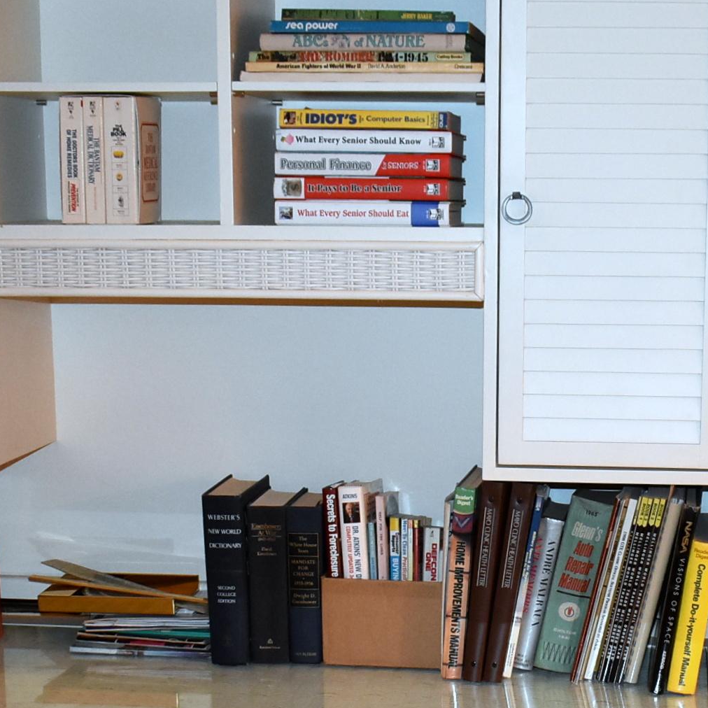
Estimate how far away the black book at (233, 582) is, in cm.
221.7
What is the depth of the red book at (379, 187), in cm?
202.9
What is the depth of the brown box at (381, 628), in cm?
222.3
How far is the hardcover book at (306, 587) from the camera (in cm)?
223.6
